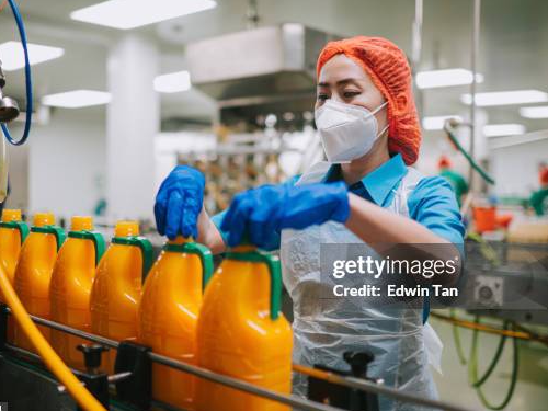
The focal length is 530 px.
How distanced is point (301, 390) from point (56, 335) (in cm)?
46

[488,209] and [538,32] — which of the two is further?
[538,32]

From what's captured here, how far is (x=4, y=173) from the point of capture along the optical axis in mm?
967

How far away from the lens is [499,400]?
3.11 metres

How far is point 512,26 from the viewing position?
4.93m

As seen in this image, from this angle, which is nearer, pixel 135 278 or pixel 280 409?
pixel 280 409

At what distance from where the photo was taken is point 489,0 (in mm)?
4209

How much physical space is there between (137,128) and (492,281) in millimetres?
3458

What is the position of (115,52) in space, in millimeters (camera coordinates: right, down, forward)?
(-1440, -1395, 4798)

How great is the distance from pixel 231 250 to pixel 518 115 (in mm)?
11162

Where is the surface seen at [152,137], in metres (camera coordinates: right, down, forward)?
(-1.08, -0.61, 4.74)

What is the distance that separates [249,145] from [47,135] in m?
7.97

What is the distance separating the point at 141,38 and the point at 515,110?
7675 mm

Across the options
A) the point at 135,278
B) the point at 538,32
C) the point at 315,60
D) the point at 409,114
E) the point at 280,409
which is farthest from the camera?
the point at 538,32

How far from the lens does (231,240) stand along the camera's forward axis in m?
0.67

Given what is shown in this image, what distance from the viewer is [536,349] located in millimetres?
4299

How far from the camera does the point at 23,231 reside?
3.54 feet

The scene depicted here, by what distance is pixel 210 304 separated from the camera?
67cm

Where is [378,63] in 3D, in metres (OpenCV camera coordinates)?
(0.20, -0.28, 1.04)

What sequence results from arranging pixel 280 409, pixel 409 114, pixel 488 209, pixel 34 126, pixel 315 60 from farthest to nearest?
pixel 34 126 → pixel 488 209 → pixel 315 60 → pixel 409 114 → pixel 280 409

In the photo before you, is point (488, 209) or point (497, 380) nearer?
point (497, 380)

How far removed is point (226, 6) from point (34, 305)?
12.3 ft

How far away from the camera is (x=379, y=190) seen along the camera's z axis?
1058 millimetres
